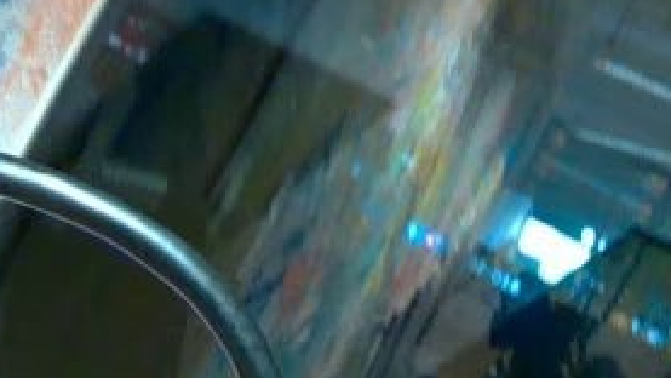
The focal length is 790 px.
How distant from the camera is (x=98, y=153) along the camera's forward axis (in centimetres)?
85.0

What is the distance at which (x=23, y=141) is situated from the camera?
74.4 cm

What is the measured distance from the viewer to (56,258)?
2.549 ft

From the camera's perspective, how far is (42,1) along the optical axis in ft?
2.214

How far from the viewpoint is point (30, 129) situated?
74.2 centimetres

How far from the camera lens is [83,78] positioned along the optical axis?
2.566 ft

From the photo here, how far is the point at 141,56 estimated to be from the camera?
84.5 centimetres
